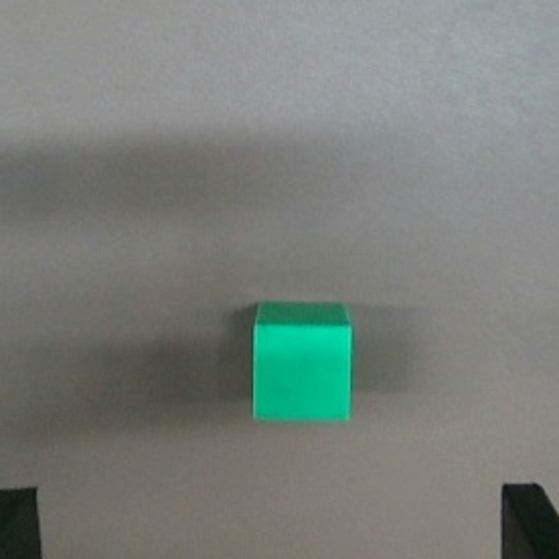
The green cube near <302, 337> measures 0.04 metres across.
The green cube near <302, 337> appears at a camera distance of 0.28 metres.
